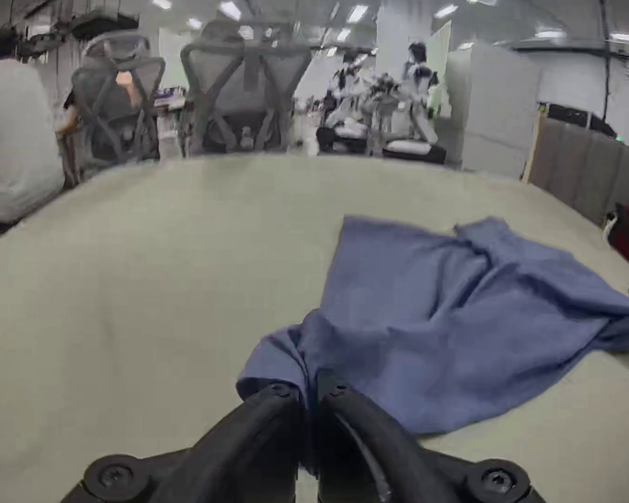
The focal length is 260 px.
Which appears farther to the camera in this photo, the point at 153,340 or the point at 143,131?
the point at 143,131

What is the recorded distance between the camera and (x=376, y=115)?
11.074 ft

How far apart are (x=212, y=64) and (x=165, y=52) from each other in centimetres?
623.8

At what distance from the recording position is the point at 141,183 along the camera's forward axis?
64.7cm

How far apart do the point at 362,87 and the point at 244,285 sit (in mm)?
3559

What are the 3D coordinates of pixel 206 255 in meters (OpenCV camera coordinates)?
(-0.147, 0.005, 0.338)

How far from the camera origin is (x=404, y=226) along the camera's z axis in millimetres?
411

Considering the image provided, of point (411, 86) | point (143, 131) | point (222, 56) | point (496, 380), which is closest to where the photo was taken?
point (496, 380)

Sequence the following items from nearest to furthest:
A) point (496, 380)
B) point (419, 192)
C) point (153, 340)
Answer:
point (496, 380)
point (153, 340)
point (419, 192)

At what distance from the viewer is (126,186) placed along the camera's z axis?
2.100 ft

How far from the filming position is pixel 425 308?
0.835ft

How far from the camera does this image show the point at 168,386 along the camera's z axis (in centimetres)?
17.1

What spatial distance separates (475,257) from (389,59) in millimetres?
5914

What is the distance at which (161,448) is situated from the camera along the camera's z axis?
12.6 cm

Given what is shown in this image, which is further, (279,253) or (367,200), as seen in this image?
(367,200)

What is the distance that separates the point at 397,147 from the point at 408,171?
2.121m

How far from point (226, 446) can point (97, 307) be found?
287mm

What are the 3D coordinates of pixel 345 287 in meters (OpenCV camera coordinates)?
(0.034, 0.040, 0.289)

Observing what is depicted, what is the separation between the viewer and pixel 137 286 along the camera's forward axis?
0.272m

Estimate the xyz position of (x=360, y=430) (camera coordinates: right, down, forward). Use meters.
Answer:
(0.014, 0.054, 0.067)

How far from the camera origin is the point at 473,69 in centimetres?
213.8

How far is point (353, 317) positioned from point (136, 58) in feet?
4.667

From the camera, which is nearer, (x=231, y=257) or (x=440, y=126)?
(x=231, y=257)
